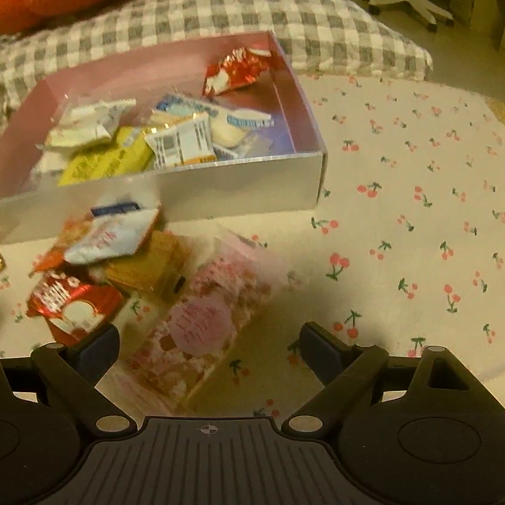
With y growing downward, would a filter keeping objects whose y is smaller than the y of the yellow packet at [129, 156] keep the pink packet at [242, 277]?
no
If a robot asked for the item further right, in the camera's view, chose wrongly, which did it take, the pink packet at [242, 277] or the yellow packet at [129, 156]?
the yellow packet
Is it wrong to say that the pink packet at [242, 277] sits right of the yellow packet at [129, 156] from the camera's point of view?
no
